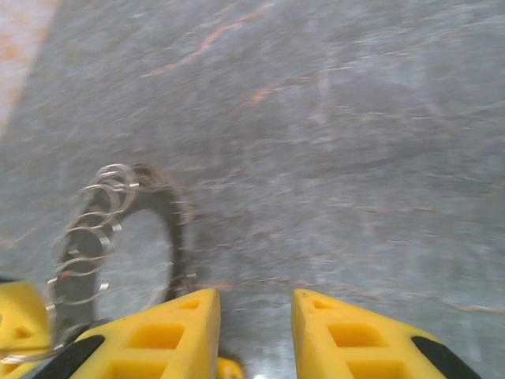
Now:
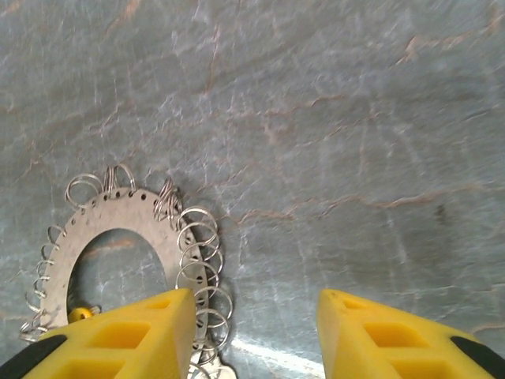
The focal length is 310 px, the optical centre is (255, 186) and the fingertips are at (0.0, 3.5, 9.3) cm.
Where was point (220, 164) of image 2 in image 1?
[320, 240]
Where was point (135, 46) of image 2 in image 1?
[257, 128]
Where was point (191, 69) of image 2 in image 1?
[304, 158]
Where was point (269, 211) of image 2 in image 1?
[358, 288]
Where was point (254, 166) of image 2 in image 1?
[350, 249]
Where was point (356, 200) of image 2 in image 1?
[438, 297]
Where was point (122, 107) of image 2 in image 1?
[238, 173]
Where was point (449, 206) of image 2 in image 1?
out of view
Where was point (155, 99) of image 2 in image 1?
[268, 174]
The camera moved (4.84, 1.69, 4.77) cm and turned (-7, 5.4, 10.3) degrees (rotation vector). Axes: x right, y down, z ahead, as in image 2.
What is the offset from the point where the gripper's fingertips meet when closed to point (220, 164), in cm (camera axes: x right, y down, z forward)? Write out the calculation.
Match in image 1: (320, 240)
Lens distortion: small
With the camera's turn undone = (320, 240) rotated by (7, -5.4, -10.3) degrees = (295, 192)
Parallax in x = 295 − 220 = 75 px
Pixels from centre = 295 − 255 = 40 px
Depth = (focal length × move right − pixels from centre × move ahead) / parallax = (310 × 4.84 − 40 × 4.77) / 75 = (1500.4 − 190.8) / 75 = 1309.6 / 75 = 17.5 cm
Right of the camera = (x − centre x) × depth / focal length = (220 − 255) × 17.5 / 310 = -2.0 cm
Down from the camera = (y − centre y) × depth / focal length = (164 − 186) × 17.5 / 310 = -1.2 cm
Offset = (right, down, depth) − fingertips = (-2.0, -1.2, 17.5) − (0.0, 3.5, 9.3) = (-2.0, -4.7, 8.2) cm
Between the fingers? no
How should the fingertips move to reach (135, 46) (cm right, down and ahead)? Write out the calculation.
Match in image 1: (257, 128)
Lens distortion: small
With the camera's turn undone = (257, 128) rotated by (7, -5.4, -10.3) degrees = (213, 91)
Parallax in x = 213 − 135 = 78 px
Pixels from centre = 213 − 255 = -42 px
Depth = (focal length × move right − pixels from centre × move ahead) / parallax = (310 × 4.84 − (-42) × 4.77) / 78 = (1500.4 − (-200.34)) / 78 = 1700.74 / 78 = 21.8 cm
Right of the camera ≈ -8.6 cm
Down from the camera ≈ -10.0 cm
Offset = (right, down, depth) − fingertips = (-8.6, -10.0, 21.8) − (0.0, 3.5, 9.3) = (-8.6, -13.5, 12.5) cm
Between the fingers? no
